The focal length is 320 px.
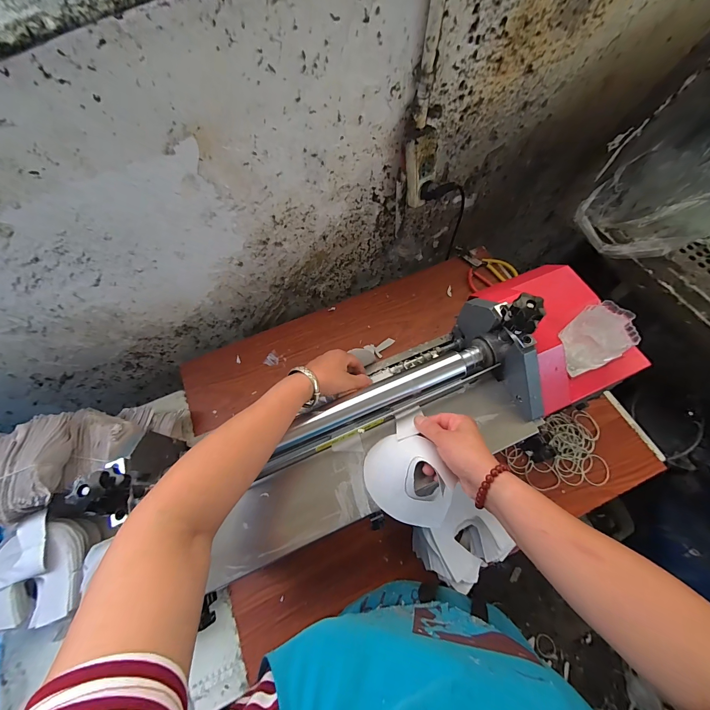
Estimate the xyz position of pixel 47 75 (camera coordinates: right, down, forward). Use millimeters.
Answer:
(-337, -306, 348)

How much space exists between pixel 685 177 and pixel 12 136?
1.147m

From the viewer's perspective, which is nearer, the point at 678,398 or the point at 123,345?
the point at 123,345

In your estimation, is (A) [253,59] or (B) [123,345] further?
(B) [123,345]

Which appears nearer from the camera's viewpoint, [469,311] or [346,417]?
[346,417]

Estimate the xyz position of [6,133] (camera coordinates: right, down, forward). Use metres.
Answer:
(-0.407, -0.260, 0.371)

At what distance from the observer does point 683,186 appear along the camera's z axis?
0.664 meters

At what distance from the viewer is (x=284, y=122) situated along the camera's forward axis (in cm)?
49.2

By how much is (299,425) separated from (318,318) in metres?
0.381

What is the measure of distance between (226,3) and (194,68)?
77 mm

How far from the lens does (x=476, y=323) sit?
1.600 feet

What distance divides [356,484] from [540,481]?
1.251ft

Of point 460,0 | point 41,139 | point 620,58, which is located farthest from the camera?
point 620,58

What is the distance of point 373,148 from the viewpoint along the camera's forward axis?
1.957 feet

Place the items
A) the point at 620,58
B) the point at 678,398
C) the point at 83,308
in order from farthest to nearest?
the point at 678,398
the point at 620,58
the point at 83,308

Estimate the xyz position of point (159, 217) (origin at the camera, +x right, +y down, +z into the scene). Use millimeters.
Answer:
(-326, -229, 528)

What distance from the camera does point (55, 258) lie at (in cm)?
51.1

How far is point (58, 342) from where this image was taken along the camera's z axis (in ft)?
2.115

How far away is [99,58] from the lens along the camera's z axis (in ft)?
1.167

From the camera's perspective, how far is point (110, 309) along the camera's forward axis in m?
0.629

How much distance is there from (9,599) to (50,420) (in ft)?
0.894

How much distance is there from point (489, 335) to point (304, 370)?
0.888ft

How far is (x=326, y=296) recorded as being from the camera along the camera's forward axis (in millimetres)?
920
